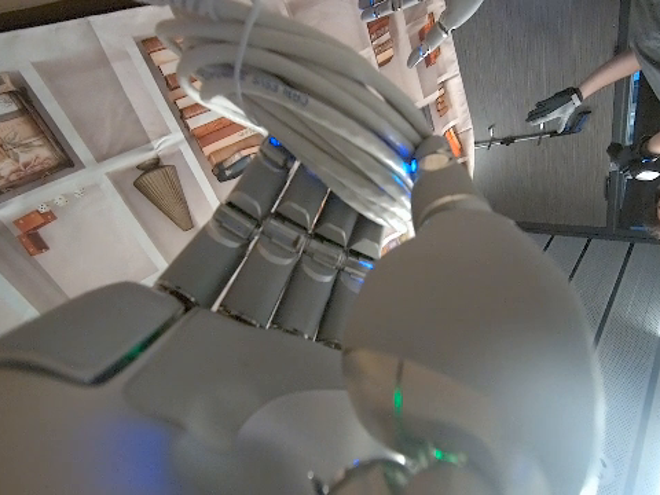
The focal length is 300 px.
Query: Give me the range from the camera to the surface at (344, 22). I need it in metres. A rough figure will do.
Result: Depth: 0.76 m.
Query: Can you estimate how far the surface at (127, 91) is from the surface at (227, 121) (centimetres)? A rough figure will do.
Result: Around 17 cm.
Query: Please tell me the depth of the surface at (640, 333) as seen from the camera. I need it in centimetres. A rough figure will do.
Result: Roughly 123 cm from the viewpoint.
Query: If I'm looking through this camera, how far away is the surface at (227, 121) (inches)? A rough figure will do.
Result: Roughly 25 in from the viewpoint.
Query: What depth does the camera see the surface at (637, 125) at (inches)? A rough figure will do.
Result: The depth is 55 in.
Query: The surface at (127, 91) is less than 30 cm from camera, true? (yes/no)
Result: no
